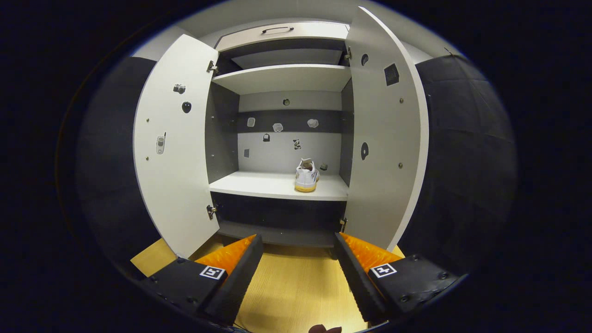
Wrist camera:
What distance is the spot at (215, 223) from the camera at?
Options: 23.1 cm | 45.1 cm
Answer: 45.1 cm
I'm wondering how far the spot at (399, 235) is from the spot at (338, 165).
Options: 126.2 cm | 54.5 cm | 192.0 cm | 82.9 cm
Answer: 54.5 cm
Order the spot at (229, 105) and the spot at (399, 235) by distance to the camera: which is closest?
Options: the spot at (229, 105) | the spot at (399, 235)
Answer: the spot at (399, 235)
